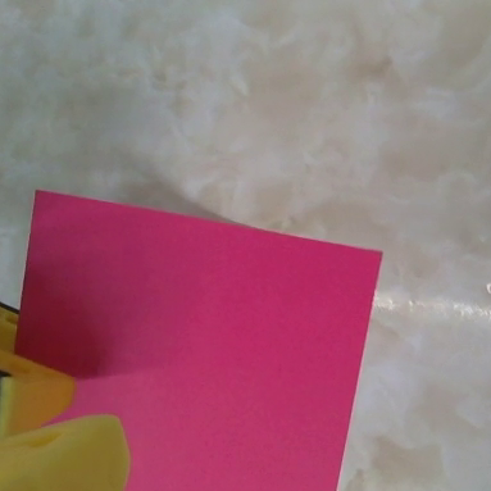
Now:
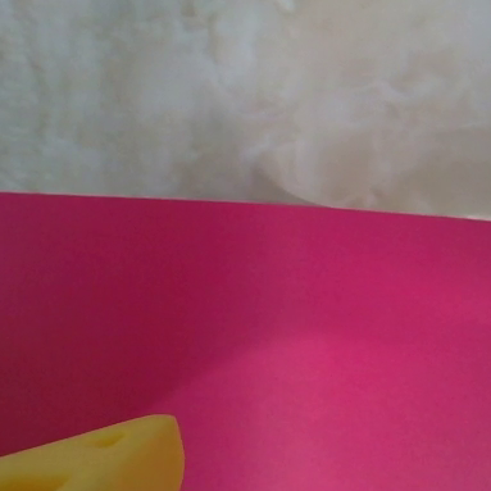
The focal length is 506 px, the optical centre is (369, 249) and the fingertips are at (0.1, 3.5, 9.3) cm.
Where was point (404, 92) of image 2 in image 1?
[317, 159]
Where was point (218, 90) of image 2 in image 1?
[177, 136]
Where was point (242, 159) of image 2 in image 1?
[190, 187]
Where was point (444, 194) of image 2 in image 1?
[334, 223]
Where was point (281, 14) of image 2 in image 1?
[237, 95]
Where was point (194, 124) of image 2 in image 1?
[149, 157]
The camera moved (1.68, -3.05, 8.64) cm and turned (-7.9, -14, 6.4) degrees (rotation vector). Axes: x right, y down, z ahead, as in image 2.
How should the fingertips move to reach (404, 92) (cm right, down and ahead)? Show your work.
In image 1: (317, 159)
Lens distortion: small
Corrected for the turn = (317, 159) rotated by (7.9, 14, -6.4) degrees = (427, 84)
Parallax in x = 427 − 404 = 23 px
Pixels from centre = 427 − 369 = 58 px
Depth = (focal length × move right − pixels from centre × move ahead) ÷ parallax = (506 × 1.68 − 58 × 8.64) ÷ 23 = (850.08 − 501.12) ÷ 23 = 348.96 ÷ 23 = 15.2 cm
Right of the camera = (x − centre x) × depth ÷ focal length = (404 − 369) × 15.2 ÷ 506 = 1.1 cm
Down from the camera = (y − centre y) × depth ÷ focal length = (92 − 249) × 15.2 ÷ 506 = -4.7 cm
Offset = (right, down, depth) − fingertips = (1.1, -4.7, 15.2) − (0.1, 3.5, 9.3) = (1.0, -8.2, 5.9) cm
Would the fingertips close on that exact spot? no
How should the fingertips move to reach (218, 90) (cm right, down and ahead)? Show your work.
In image 1: (177, 136)
Lens distortion: small
Corrected for the turn = (177, 136) rotated by (7.9, 14, -6.4) degrees = (290, 85)
Parallax in x = 290 − 218 = 72 px
Pixels from centre = 290 − 369 = -79 px
Depth = (focal length × move right − pixels from centre × move ahead) ÷ parallax = (506 × 1.68 − (-79) × 8.64) ÷ 72 = (850.08 − (-682.56)) ÷ 72 = 1532.64 ÷ 72 = 21.3 cm
Right of the camera = (x − centre x) × depth ÷ focal length = (218 − 369) × 21.3 ÷ 506 = -6.4 cm
Down from the camera = (y − centre y) × depth ÷ focal length = (90 − 249) × 21.3 ÷ 506 = -6.7 cm
Offset = (right, down, depth) − fingertips = (-6.4, -6.7, 21.3) − (0.1, 3.5, 9.3) = (-6.5, -10.2, 12.0) cm
Would the fingertips close on that exact spot? no
